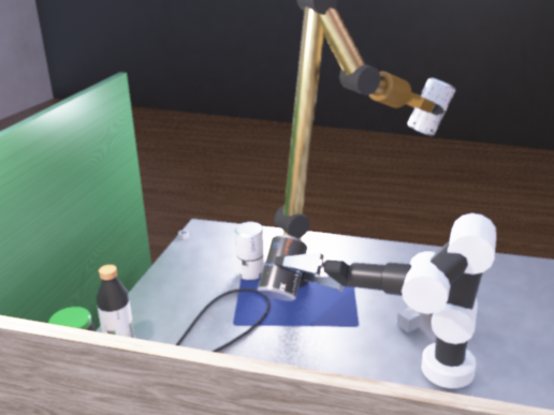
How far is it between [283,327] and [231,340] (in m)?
0.116

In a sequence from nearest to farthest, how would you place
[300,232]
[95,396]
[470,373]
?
[95,396]
[470,373]
[300,232]

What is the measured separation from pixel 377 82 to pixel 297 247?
362 millimetres

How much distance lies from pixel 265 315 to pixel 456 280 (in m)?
0.438

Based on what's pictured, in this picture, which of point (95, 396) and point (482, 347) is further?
point (482, 347)

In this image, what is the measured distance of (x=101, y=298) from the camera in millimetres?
1137

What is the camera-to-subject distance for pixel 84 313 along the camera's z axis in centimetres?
107.5

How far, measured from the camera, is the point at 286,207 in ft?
4.345

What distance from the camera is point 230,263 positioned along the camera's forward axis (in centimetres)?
149.7

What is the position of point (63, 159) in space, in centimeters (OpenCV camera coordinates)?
(-47.6, -10.8, 135.6)

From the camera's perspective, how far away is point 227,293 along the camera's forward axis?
4.500 feet

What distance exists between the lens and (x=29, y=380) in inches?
32.22

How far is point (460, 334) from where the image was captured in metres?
1.049

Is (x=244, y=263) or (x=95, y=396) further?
(x=244, y=263)

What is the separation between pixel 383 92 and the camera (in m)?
1.250

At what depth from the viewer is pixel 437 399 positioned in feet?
2.156

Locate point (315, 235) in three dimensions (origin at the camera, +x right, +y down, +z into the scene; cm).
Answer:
(10.1, 7.4, 161.2)

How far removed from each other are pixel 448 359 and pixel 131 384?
0.589 m

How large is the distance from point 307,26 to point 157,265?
0.688 meters

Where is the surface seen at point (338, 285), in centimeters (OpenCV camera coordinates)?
(11.5, 14.5, 113.5)

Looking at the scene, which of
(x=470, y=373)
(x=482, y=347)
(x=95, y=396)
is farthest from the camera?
(x=482, y=347)

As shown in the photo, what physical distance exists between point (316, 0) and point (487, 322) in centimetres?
73.6

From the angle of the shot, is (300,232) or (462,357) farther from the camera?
(300,232)
